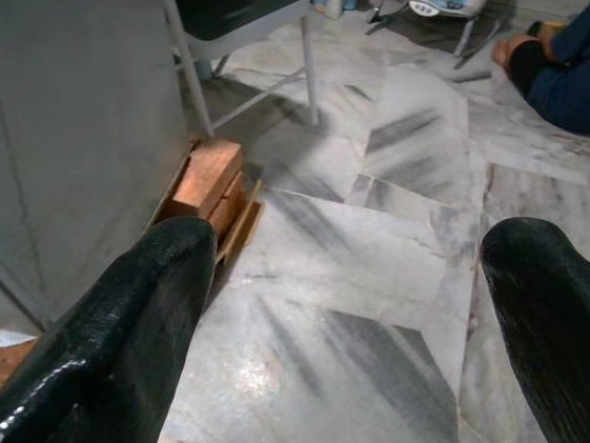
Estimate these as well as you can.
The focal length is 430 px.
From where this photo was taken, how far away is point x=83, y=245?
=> Approximately 56.1 cm
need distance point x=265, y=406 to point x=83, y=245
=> Approximately 43.1 cm
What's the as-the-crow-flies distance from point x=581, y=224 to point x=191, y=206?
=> Approximately 101.4 cm
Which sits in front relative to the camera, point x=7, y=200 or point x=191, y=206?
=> Point x=7, y=200
